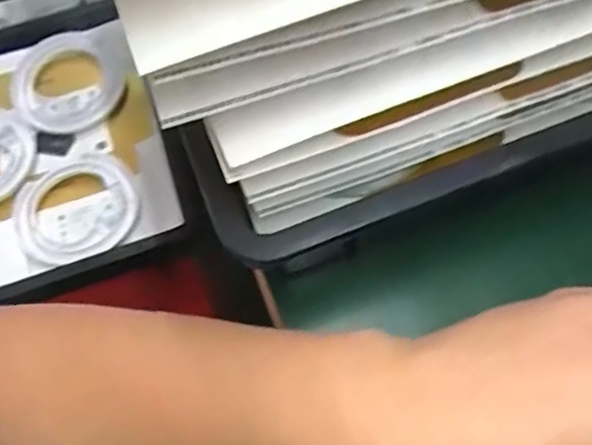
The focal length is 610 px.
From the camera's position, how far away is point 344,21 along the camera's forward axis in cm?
23.4

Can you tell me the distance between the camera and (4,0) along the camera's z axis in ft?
4.113

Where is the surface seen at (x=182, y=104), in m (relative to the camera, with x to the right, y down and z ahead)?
(-0.045, -0.047, 0.245)

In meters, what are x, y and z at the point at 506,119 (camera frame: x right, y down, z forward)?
(0.117, -0.057, 0.332)

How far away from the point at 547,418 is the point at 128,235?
1.726ft

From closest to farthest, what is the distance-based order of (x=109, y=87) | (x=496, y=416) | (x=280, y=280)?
(x=496, y=416), (x=280, y=280), (x=109, y=87)

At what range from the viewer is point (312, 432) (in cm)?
19.8

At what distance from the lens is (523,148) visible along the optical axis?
0.330 meters

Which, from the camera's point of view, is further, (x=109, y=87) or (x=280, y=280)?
(x=109, y=87)

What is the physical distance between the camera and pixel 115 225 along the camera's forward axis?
654 mm

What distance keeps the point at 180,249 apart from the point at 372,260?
0.288 metres

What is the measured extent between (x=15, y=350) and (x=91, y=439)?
0.051 m

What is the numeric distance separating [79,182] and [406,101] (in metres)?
0.507

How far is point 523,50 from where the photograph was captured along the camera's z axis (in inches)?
11.06

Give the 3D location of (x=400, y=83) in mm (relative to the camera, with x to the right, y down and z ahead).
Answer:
(47, -62, 271)

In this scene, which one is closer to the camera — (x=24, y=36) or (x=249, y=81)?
(x=249, y=81)

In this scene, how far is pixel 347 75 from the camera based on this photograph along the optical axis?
263mm

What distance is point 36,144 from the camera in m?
0.723

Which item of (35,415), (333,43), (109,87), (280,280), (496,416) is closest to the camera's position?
(496,416)

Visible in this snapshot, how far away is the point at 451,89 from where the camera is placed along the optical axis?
0.285 meters

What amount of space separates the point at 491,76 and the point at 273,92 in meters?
0.109

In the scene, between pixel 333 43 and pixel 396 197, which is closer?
pixel 333 43

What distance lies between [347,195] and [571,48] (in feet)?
0.439
